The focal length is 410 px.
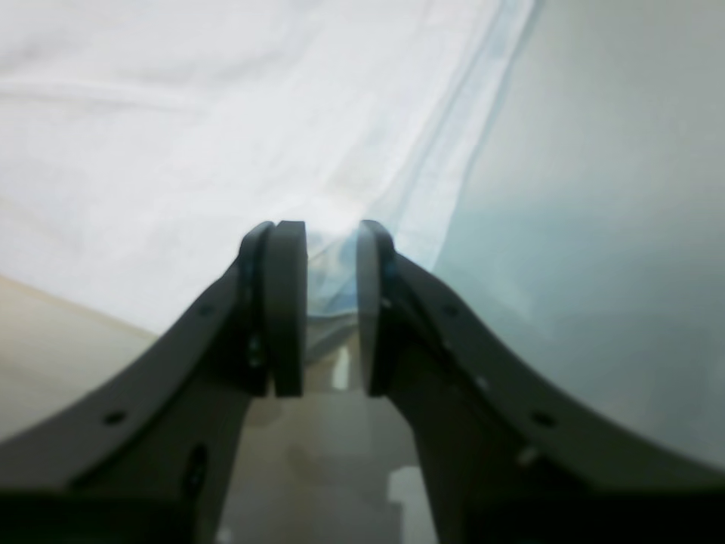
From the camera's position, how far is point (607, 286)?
0.487 feet

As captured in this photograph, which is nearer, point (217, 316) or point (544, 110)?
point (217, 316)

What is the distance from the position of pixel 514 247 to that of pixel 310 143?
0.267ft

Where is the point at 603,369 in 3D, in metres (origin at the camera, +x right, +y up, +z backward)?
(0.088, -0.035, -0.153)

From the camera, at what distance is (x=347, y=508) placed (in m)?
0.164

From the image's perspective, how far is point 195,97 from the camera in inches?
5.70

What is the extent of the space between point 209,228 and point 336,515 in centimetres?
12.3

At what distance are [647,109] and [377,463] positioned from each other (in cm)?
15.5

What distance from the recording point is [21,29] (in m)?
0.139

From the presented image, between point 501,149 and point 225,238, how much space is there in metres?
0.103

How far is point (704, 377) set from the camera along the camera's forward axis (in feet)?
0.500

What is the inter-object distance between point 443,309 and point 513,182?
0.264ft

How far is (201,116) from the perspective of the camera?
0.480ft

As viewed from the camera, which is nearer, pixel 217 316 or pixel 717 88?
pixel 217 316

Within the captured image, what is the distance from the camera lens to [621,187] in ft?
0.464

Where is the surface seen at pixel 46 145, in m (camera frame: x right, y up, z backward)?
(-0.115, 0.046, -0.147)

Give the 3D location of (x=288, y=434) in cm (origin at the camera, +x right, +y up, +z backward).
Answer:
(-2.8, -6.2, -15.8)

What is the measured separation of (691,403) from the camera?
0.154 m

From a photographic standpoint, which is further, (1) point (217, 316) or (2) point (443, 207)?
(2) point (443, 207)

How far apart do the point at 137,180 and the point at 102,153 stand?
0.051ft

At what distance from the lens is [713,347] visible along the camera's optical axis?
15.0cm
